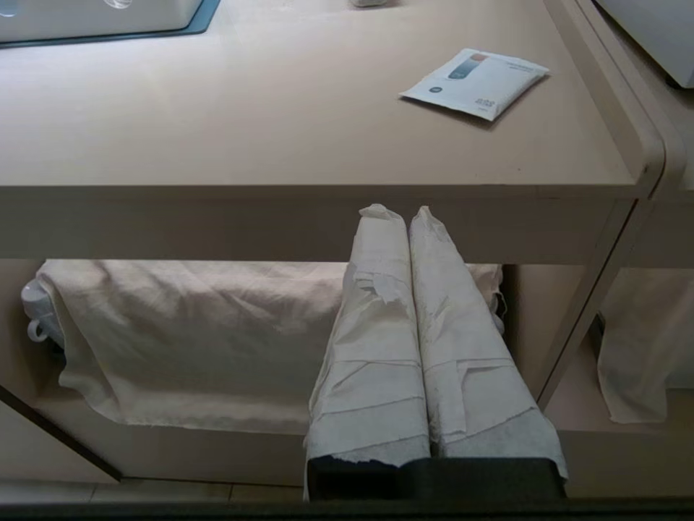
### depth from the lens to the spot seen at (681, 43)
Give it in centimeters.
Roughly 40.0 cm

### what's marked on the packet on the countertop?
small print and a blue and reddish graphic

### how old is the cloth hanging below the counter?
can't tell from the photo

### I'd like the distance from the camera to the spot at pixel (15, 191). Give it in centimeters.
Roughly 40.7 cm

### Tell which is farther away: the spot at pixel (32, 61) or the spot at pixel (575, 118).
The spot at pixel (32, 61)

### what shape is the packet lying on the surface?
flat and rectangular

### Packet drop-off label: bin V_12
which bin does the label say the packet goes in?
The packet goes in bin V_12.

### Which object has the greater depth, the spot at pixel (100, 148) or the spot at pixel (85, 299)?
The spot at pixel (85, 299)

